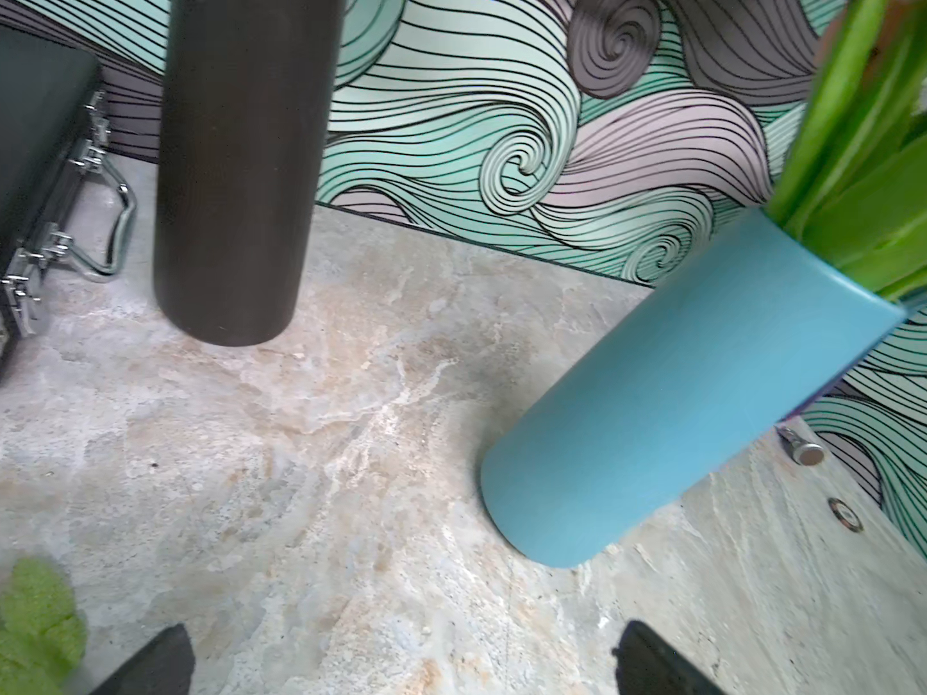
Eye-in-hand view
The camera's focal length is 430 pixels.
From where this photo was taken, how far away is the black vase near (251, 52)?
Somewhere near 20 cm.
